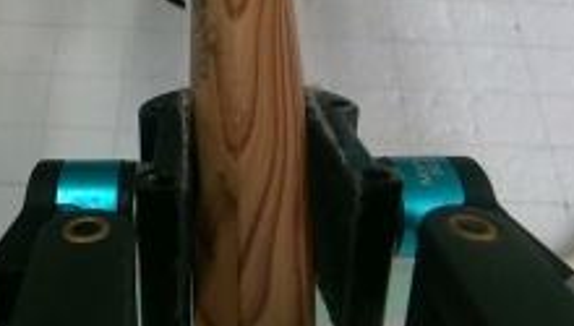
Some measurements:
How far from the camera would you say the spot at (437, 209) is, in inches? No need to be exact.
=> 3 inches.
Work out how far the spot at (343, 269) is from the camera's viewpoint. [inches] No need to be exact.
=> 3 inches.
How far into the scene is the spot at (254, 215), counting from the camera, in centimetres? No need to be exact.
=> 8 centimetres.
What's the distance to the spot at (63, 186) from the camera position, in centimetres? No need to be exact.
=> 8 centimetres.
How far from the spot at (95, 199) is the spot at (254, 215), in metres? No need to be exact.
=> 0.02 metres.
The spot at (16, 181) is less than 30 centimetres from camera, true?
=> Yep.
